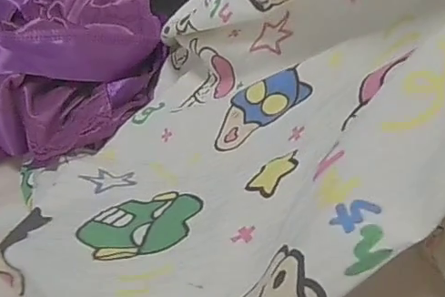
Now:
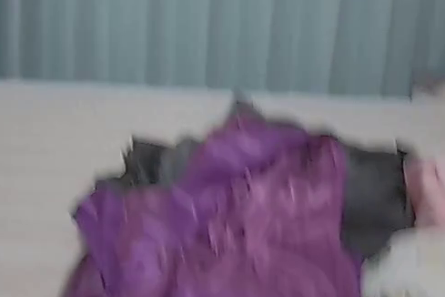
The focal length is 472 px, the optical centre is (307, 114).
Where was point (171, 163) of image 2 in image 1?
out of view
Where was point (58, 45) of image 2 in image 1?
out of view
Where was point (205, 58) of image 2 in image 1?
out of view
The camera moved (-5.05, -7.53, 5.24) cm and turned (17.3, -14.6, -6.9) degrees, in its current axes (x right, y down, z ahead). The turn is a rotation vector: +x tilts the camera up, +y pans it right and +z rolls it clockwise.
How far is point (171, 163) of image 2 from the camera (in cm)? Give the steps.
In image 1: out of view, so can't triangulate
Depth: about 47.5 cm
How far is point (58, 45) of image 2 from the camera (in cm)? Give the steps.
In image 1: out of view, so can't triangulate
Depth: about 129.3 cm
